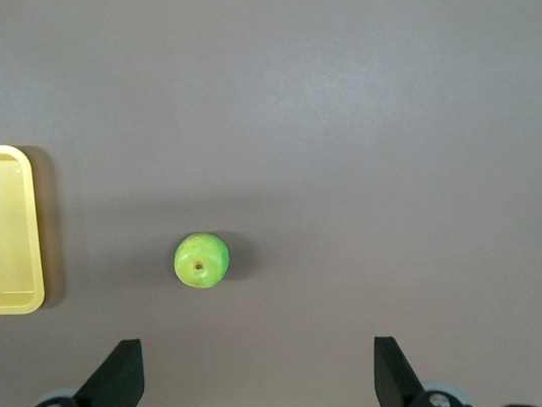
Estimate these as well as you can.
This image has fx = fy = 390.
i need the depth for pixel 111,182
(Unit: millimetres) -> 621 mm
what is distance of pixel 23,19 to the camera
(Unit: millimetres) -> 584 mm
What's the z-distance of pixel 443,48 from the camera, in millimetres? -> 578 mm
